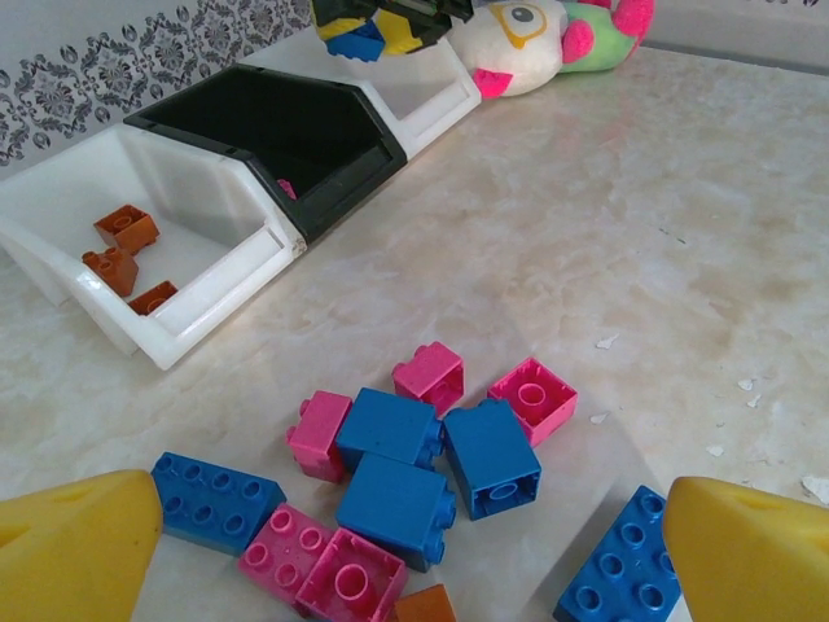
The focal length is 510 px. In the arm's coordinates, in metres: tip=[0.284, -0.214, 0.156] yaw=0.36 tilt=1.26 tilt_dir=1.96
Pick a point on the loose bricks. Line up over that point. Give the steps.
Loose bricks: pixel (402, 480)
Spot straight below the gripper: below the picture
Gap right in the picture ≈ -0.012 m
Gap up in the picture ≈ 0.063 m
Picture right, in the arm's axes = (cos(yaw), sin(yaw)) = (cos(0.36), sin(0.36)) = (0.936, 0.352)
Picture up, in the arm's axes = (-sin(yaw), cos(yaw)) = (-0.352, 0.936)
Move = gap right · picture right + gap up · picture up = -0.012 · (0.936, 0.352) + 0.063 · (-0.352, 0.936) = (-0.033, 0.055) m
New position = tip + move = (0.284, -0.214) + (-0.033, 0.055) = (0.251, -0.159) m
Length of the move = √((-0.033)² + 0.055²) = 0.064 m
Lined up to begin with (within 0.02 m)? 0.064 ≥ 0.02, so no
